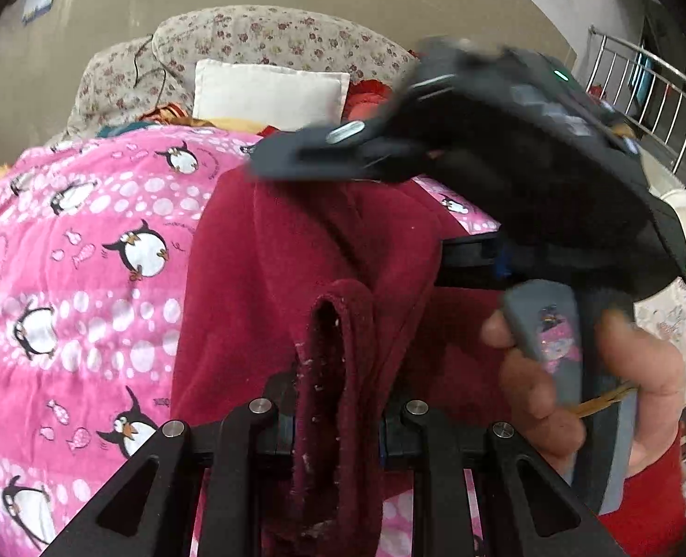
sensor-to-point at (288, 164) distance (centimetres) = 8.1
the point at (550, 402) distance to camera (centimetres) = 7.3
range to the point at (193, 193) (centimetres) = 23.7
